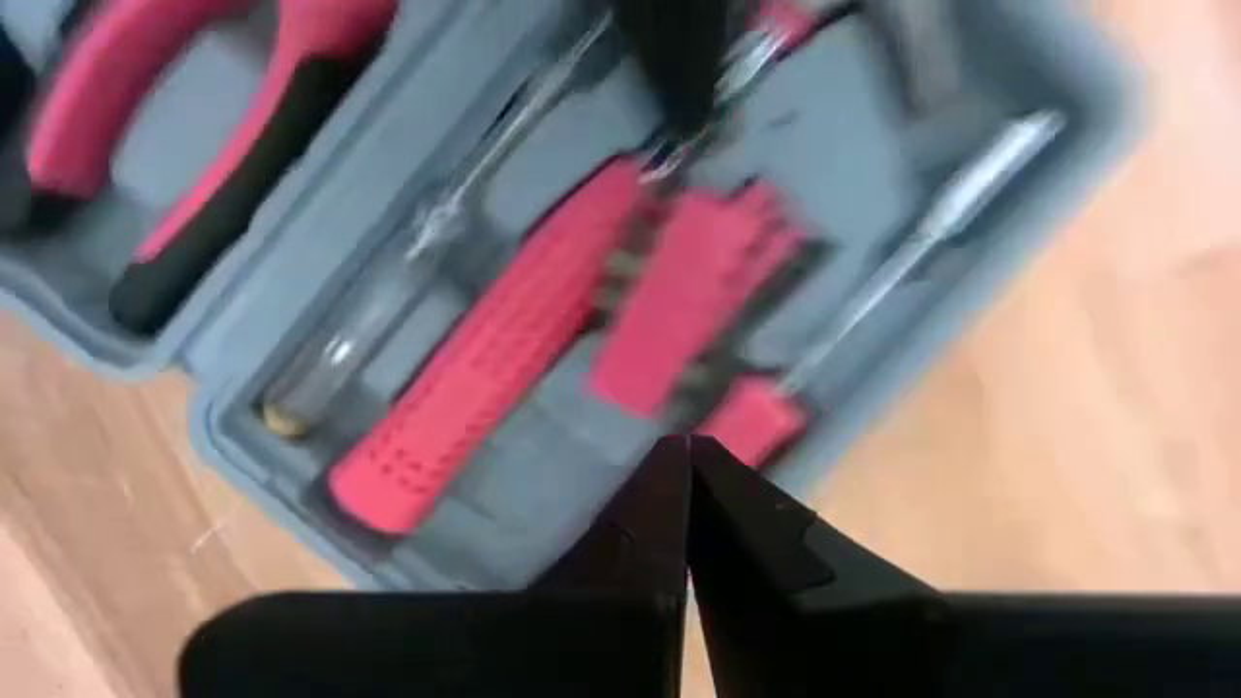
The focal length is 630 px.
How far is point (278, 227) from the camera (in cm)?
14.2
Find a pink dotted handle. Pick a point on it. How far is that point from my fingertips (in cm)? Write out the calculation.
Where the fingertips would meet: at (688, 460), depth: about 10.9 cm
Pink dotted handle: at (518, 328), depth: about 14.9 cm
Forward = object depth - fingertip depth = 14.9 - 10.9 = 4.0 cm
Right of the fingertips: about -3.6 cm
Down from the fingertips: about -2.4 cm
Straight-line distance = sqrt(forward^2 + right^2 + down^2) = sqrt(4.0^2 + (-3.6)^2 + (-2.4)^2) = 5.9 cm
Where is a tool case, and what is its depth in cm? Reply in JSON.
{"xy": [856, 161], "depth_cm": 14.5}
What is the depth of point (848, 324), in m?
0.149
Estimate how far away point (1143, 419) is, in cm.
16.9
